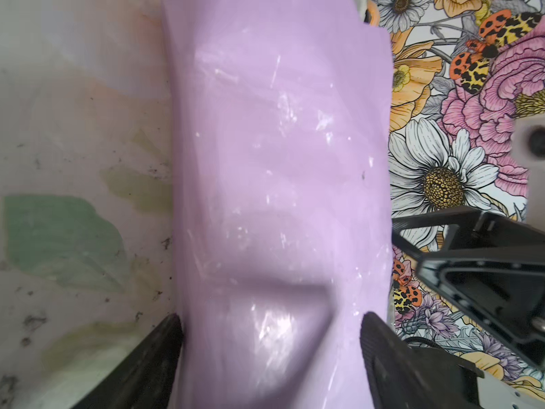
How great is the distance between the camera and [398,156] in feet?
2.05

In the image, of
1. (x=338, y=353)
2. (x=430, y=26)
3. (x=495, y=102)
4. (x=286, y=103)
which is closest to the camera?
(x=286, y=103)

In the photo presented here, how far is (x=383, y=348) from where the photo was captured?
7.8cm

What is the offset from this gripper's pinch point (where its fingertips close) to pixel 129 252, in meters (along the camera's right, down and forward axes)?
(-0.069, -0.026, 0.018)

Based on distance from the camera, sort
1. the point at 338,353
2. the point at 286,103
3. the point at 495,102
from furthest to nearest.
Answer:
1. the point at 495,102
2. the point at 338,353
3. the point at 286,103

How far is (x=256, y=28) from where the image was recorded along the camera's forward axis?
7.1 cm

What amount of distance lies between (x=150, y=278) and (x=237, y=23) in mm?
115

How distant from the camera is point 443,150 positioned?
1.858 feet

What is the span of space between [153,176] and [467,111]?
2.256 feet

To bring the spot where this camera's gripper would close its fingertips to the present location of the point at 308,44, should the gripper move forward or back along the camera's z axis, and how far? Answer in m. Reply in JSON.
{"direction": "back", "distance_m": 0.021}

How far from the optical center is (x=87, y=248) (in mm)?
100

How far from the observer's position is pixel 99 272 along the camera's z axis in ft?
0.34

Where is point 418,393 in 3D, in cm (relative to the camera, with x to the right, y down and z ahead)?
(3.9, 4.6, 6.2)

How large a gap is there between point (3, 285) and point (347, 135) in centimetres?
13.5

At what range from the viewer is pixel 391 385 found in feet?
0.25

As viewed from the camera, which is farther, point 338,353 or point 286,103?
point 338,353

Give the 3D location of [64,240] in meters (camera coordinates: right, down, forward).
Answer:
(-0.084, 0.013, 0.094)

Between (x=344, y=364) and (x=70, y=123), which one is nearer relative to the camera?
(x=70, y=123)

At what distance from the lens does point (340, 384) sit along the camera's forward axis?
0.393ft

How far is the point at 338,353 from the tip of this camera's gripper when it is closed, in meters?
0.05

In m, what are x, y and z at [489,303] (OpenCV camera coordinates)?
(0.132, 0.056, 0.142)

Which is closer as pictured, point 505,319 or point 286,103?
point 286,103

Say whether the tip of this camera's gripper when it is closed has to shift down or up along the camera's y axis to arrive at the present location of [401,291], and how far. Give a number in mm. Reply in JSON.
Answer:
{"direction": "down", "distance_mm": 185}

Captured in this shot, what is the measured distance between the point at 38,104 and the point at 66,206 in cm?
3.8

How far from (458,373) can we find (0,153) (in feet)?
1.62

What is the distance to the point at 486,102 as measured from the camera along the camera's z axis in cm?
51.0

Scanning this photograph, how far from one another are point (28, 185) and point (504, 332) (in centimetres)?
24.7
